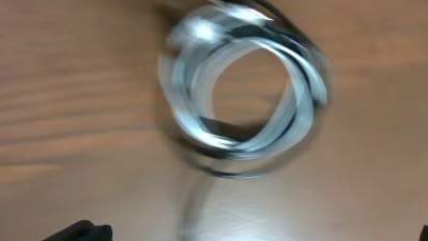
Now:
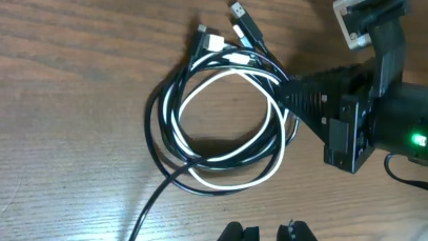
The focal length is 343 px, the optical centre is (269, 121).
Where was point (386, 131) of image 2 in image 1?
moved
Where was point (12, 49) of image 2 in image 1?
[104, 125]
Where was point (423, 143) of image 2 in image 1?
moved
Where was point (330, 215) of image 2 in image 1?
out of view
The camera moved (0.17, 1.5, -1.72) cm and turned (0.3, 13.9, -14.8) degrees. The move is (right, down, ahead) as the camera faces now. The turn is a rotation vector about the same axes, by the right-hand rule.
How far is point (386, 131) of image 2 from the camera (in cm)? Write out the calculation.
Same point in image 1: it moved, so can't triangulate
Depth by eye ≈ 25.4 cm
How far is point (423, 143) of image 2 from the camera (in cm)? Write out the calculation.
Same point in image 1: it moved, so can't triangulate
Depth by eye ≈ 24.0 cm
